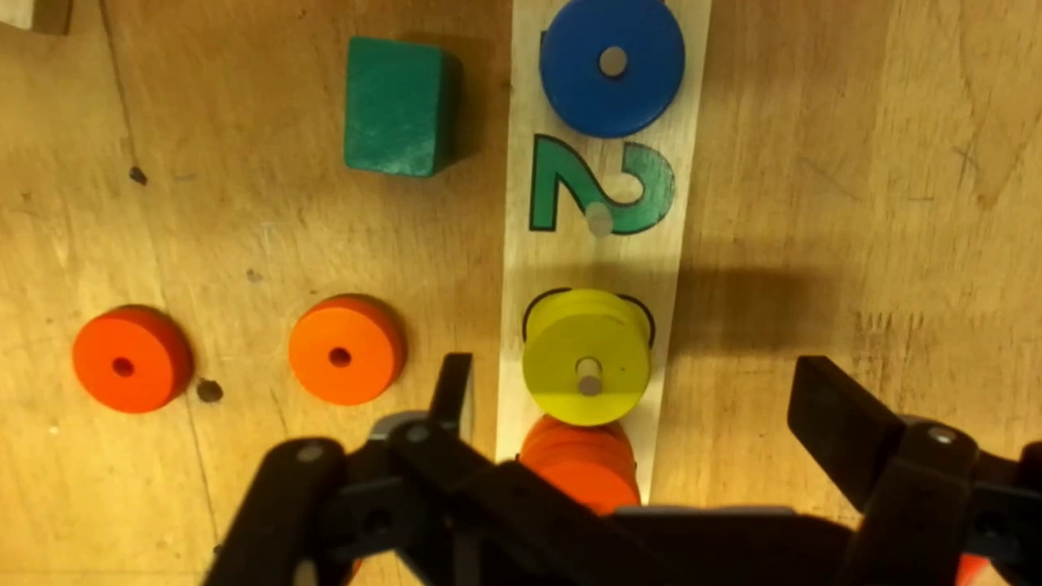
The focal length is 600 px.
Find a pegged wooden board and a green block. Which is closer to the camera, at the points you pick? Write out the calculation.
Pegged wooden board: pixel (586, 264), depth ≈ 19.1 cm
Green block: pixel (391, 110), depth ≈ 14.8 cm
Compare the depths: 14.8 < 19.1
Closer to the camera: green block
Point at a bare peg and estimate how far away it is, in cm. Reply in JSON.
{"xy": [599, 220], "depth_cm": 18.5}
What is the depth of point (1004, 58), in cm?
16.8
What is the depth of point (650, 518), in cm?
9.4
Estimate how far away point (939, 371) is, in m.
0.198
